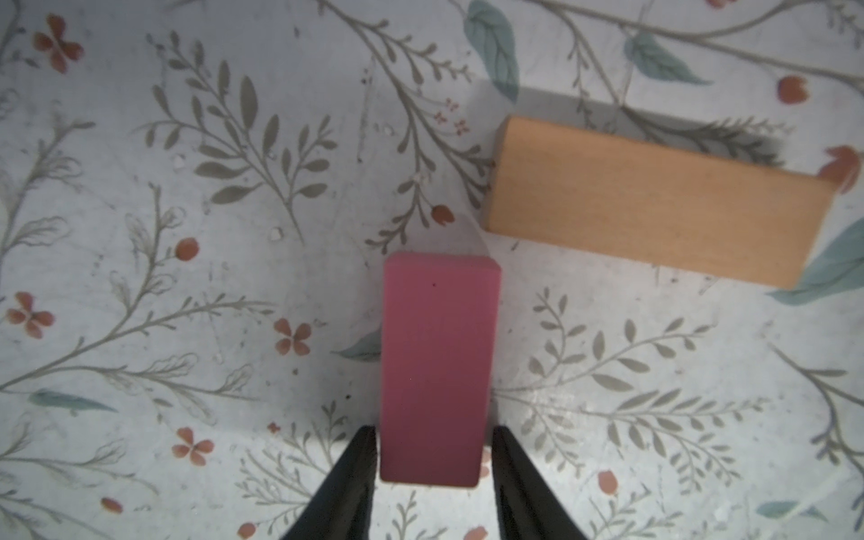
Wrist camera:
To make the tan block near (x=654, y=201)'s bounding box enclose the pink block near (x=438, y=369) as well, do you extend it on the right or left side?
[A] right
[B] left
[B]
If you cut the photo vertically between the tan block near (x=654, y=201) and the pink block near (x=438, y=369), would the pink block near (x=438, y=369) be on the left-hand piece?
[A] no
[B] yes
[B]
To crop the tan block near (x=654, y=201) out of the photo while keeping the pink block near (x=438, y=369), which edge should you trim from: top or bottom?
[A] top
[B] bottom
[A]
